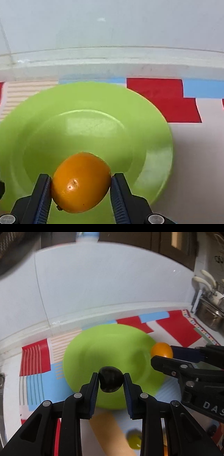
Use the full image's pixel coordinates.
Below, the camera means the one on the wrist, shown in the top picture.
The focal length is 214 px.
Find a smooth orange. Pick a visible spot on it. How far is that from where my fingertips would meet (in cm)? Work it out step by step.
Where the fingertips would meet: pixel (82, 180), depth ~ 12.9 cm
Smooth orange: pixel (80, 182), depth ~ 10.5 cm
Forward = object depth - fingertip depth = 10.5 - 12.9 = -2.4 cm
Right of the fingertips ~ -0.1 cm
Down from the fingertips ~ -0.6 cm
Straight-line distance = sqrt(forward**2 + right**2 + down**2) = sqrt((-2.4)**2 + (-0.1)**2 + (-0.6)**2) = 2.5 cm
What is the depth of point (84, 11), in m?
0.26
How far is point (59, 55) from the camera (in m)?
0.32
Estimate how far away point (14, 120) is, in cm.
27.9
